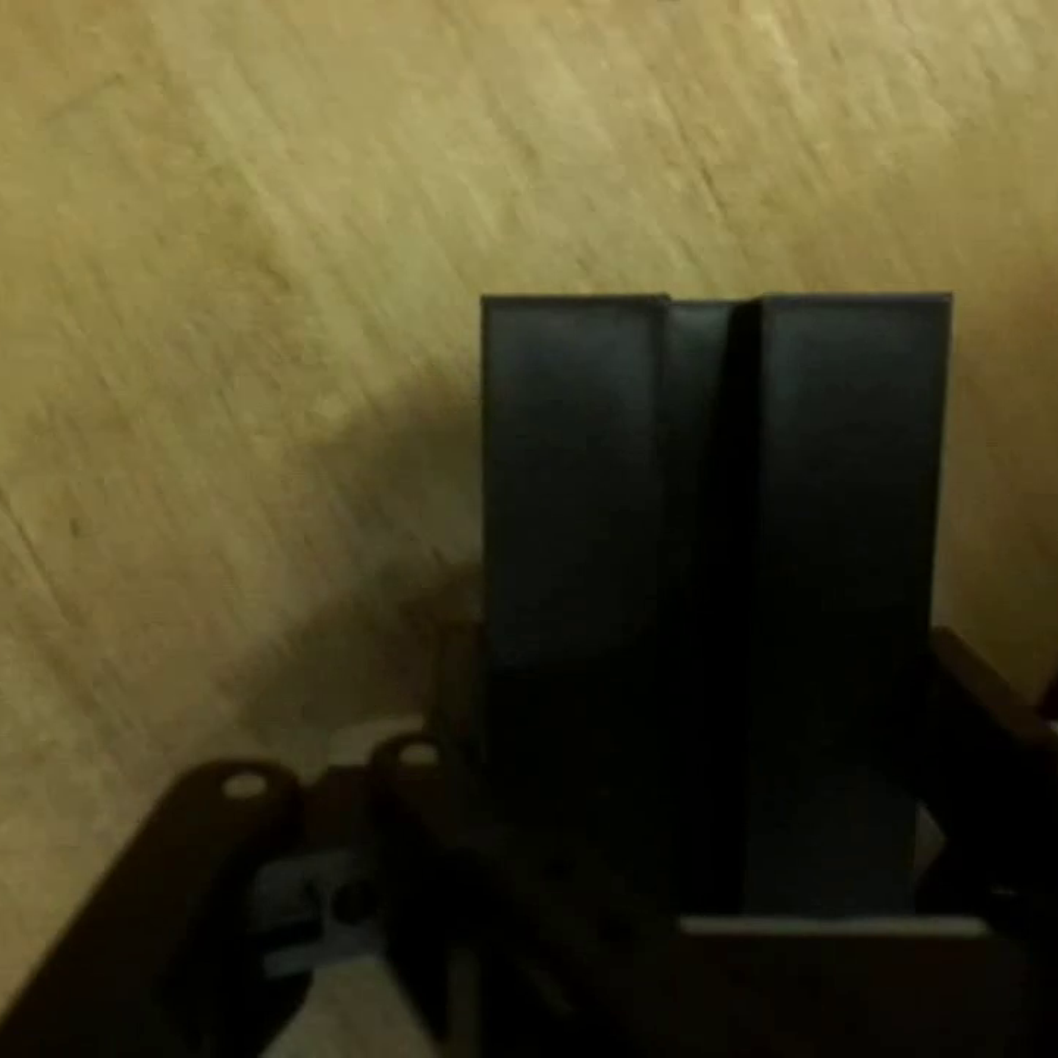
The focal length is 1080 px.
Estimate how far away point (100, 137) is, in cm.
21.0
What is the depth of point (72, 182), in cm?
21.0
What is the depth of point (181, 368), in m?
0.215
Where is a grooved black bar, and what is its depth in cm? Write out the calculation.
Position in the image: (854, 350)
Edges: (756, 601), (928, 608)
Apparent size = sqrt((928 - 756)**2 + (608 - 601)**2) = 172 px
Actual size ~ 2.5 cm
Depth = focal length * actual size / apparent size = 1080 * 2.5 / 172 = 15.7 cm
